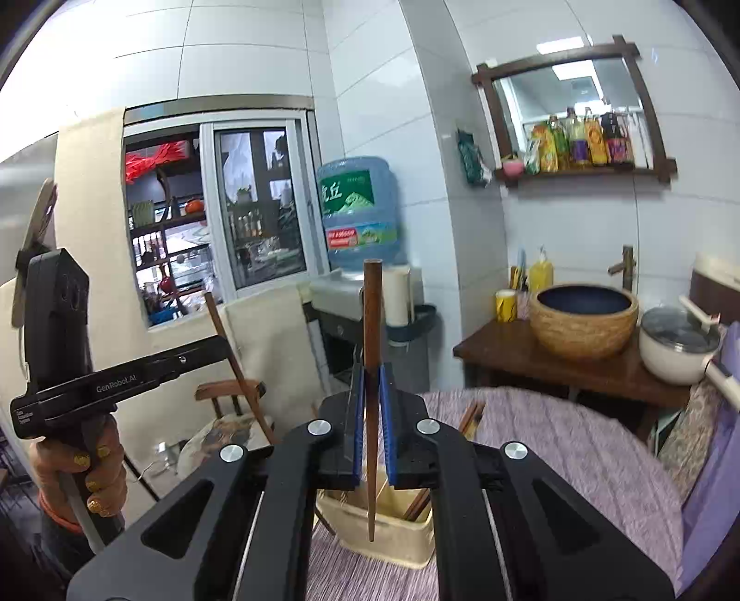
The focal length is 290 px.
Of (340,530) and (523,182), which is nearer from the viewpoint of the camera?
(340,530)

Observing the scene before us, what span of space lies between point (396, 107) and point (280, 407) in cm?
123.4

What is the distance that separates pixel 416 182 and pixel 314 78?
0.734 m

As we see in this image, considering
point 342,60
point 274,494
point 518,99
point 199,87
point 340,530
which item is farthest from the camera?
point 342,60

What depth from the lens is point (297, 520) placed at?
0.151ft

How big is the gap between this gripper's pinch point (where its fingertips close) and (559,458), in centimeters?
47.9

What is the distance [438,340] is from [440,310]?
0.125 m

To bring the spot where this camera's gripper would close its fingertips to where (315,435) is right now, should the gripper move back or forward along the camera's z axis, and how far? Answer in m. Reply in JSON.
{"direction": "back", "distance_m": 0.054}

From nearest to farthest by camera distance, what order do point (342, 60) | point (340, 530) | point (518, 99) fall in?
point (340, 530) < point (518, 99) < point (342, 60)

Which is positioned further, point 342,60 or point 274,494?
point 342,60

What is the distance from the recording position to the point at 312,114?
1.028 m

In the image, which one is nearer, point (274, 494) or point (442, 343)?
point (274, 494)

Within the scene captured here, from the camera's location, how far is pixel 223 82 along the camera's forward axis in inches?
29.48

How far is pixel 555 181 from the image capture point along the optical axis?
0.852 meters

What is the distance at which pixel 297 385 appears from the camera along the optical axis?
1100 mm

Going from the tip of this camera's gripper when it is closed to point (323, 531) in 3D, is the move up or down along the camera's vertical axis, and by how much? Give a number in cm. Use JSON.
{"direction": "down", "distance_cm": 32.3}

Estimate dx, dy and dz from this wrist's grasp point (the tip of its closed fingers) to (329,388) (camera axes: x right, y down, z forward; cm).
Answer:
(-17.7, 35.3, 106.7)

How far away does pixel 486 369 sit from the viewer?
84.9 cm

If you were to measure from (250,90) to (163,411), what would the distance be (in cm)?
125.0

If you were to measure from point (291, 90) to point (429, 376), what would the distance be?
1.348m

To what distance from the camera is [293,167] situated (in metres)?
1.031

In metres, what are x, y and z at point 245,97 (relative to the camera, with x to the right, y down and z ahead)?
(-0.486, -0.787, 0.826)

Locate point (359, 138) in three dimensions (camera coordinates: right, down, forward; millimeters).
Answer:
(-46, -666, 1046)

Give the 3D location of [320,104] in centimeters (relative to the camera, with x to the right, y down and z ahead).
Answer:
(-21.9, -86.2, 103.4)

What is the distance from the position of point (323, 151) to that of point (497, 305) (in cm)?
95.7

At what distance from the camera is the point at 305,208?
1.091 meters

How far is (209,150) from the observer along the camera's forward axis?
80.8 centimetres
